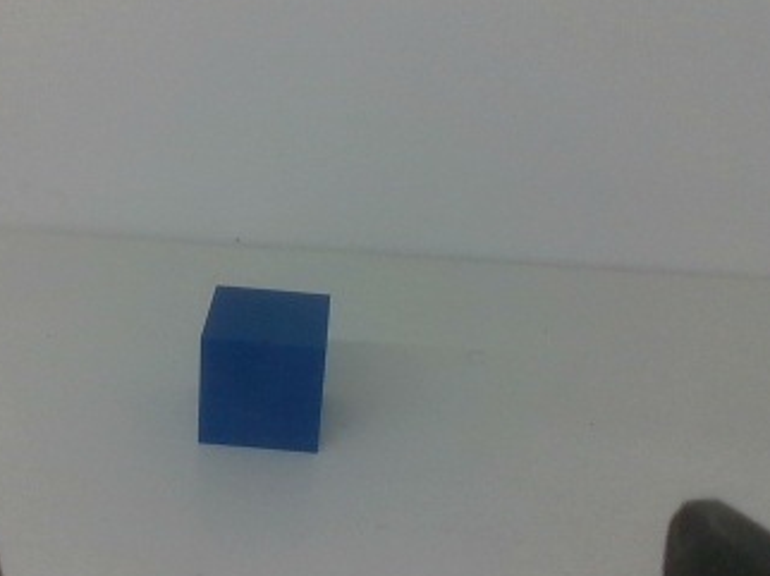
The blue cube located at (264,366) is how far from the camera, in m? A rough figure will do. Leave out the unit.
0.44
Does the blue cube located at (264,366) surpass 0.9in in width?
yes
